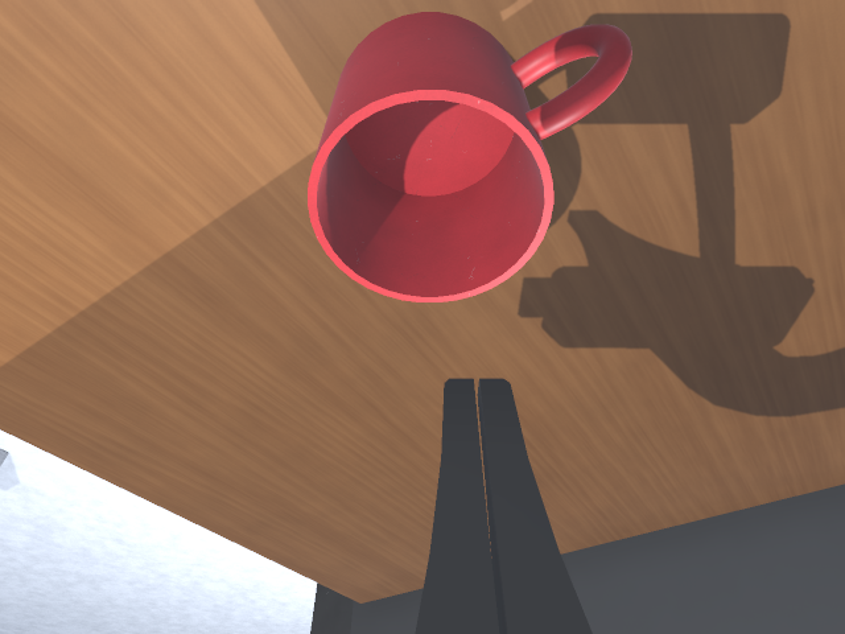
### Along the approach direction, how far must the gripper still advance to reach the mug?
Approximately 16.3 cm

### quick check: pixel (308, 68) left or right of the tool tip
Left

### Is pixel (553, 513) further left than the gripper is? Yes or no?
No

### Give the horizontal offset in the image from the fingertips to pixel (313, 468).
Left 9.8 cm

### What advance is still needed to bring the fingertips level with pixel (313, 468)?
Approximately 17.1 cm

